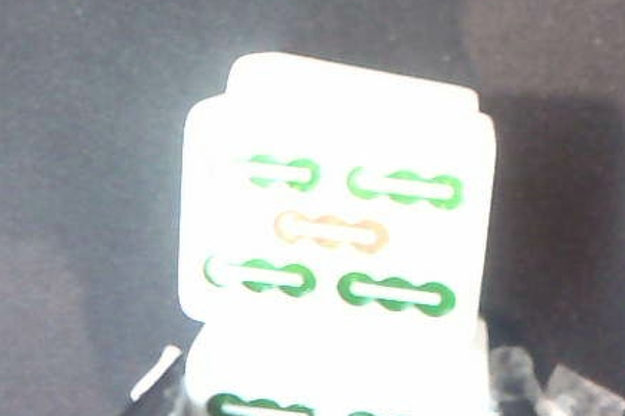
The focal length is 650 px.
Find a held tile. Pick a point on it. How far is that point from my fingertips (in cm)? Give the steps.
Where the fingertips would meet: at (337, 383), depth ≈ 9.5 cm
Held tile: at (338, 393), depth ≈ 9.4 cm
Ahead = object depth − fingertip depth = 9.4 − 9.5 = -0.1 cm
Right of the fingertips ≈ 0.0 cm
Down from the fingertips ≈ 0.1 cm
Distance = √(ahead² + right² + down²) = √((-0.1)² + 0.0² + 0.1²) = 0.1 cm
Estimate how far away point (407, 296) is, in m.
0.09
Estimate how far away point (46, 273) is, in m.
0.15
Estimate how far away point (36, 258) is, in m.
0.15
